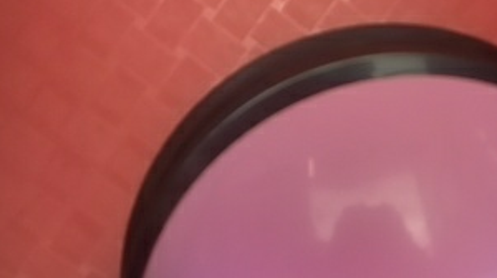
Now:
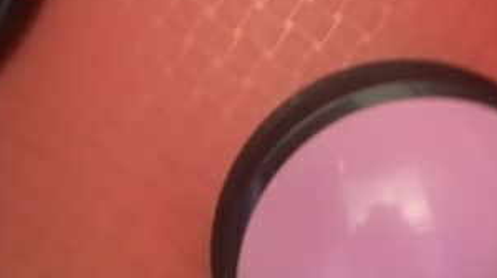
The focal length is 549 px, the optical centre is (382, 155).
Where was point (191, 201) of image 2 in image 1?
[101, 213]
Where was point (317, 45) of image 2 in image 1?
[277, 3]
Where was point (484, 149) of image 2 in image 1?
out of view
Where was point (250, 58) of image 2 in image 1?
[185, 19]
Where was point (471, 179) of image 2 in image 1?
[492, 199]
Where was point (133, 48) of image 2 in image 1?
[24, 3]
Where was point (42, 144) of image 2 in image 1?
out of view
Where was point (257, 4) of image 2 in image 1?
out of view
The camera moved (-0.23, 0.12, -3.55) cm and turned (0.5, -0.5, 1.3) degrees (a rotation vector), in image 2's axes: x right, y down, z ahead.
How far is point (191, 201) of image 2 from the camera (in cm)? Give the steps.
Same point in image 1: (101, 213)
Lens distortion: too large to triangulate
Estimated depth ≈ 12.9 cm
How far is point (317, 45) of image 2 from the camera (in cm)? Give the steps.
Same point in image 1: (277, 3)
Lens distortion: small
Corrected for the turn = (277, 3) rotated by (-0.5, 0.5, -1.3) degrees = (279, 11)
Parallax in x = 279 − 317 = -38 px
Pixels from centre = 279 − 382 = -103 px
Depth = (focal length × move right − pixels from centre × move ahead) / parallax = (549 × (-0.23) − (-103) × (-3.55)) / (-38) = (-126.27 − 365.65) / (-38) = -491.92 / (-38) = 12.9 cm
